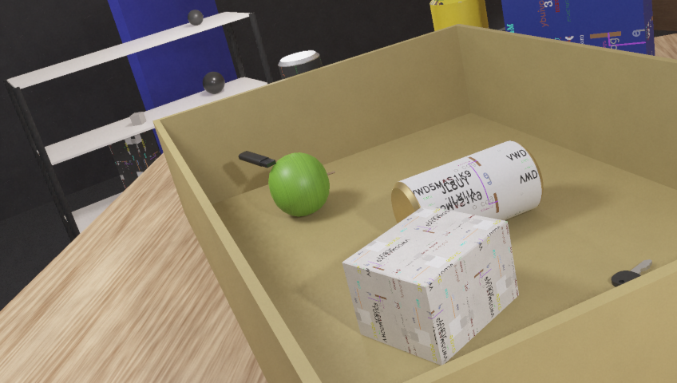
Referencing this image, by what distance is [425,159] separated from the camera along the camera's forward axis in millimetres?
838

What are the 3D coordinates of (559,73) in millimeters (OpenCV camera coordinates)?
(226, -122, 738)

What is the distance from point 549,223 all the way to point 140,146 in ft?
4.54

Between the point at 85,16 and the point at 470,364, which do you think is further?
the point at 85,16

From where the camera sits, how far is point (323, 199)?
2.456ft

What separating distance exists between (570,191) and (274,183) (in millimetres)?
292

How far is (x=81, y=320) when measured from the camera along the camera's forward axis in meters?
0.68

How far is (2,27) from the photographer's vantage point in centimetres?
360.6

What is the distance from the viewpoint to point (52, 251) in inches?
127.54

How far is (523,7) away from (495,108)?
12.7cm

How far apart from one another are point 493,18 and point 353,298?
4926 millimetres

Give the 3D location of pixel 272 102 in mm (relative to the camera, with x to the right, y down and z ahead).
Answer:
(-78, -106, 853)

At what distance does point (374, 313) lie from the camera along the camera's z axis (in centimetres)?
51.7

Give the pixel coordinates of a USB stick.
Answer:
(256, 159)

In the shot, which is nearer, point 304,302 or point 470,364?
point 470,364

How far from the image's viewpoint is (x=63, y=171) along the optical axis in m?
3.91

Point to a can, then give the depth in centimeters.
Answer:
(475, 185), 61.3 centimeters

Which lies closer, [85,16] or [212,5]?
[212,5]

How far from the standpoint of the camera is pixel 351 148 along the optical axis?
0.91 meters
